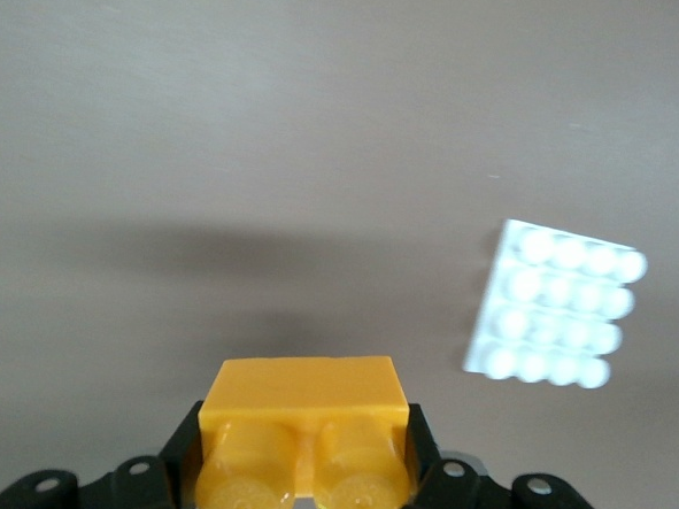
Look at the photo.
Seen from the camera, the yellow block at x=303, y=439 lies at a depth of 13.3 cm.
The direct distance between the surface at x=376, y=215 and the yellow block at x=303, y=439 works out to 20.5 cm.
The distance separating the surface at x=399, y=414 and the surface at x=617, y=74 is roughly 34.3 cm.
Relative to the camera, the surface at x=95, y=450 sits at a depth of 30.1 cm.
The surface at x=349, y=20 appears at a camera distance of 28.2 cm.
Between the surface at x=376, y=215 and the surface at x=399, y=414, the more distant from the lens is the surface at x=376, y=215.
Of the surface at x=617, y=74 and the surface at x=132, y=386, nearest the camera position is the surface at x=132, y=386.
